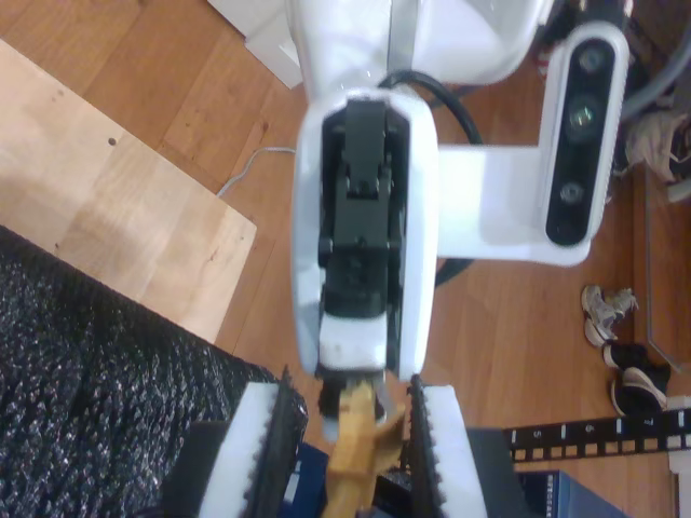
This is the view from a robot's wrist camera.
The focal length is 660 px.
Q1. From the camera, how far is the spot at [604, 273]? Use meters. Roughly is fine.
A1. Its depth is about 3.28 meters.

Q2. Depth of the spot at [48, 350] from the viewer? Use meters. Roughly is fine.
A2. It's roughly 0.47 meters from the lens.

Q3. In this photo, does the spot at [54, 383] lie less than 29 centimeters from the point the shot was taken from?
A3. No.

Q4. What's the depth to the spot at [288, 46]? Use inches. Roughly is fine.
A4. 77 inches.

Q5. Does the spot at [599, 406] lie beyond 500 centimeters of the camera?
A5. No.

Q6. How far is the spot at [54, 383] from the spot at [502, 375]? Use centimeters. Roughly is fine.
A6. Somewhere around 216 centimeters.

